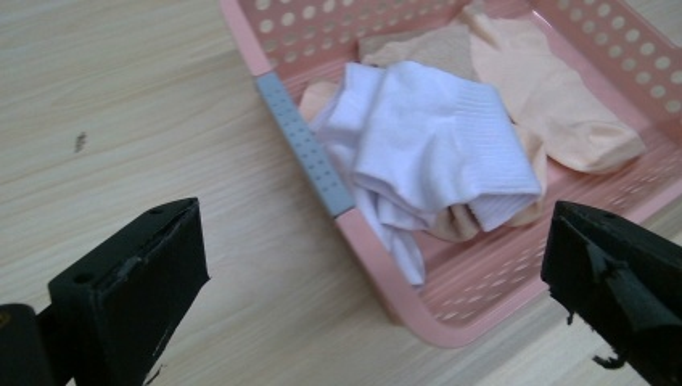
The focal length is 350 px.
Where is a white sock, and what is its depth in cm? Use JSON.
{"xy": [435, 140], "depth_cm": 19.1}
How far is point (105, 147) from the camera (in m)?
0.237
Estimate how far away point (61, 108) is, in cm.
24.5
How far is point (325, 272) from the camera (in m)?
0.216
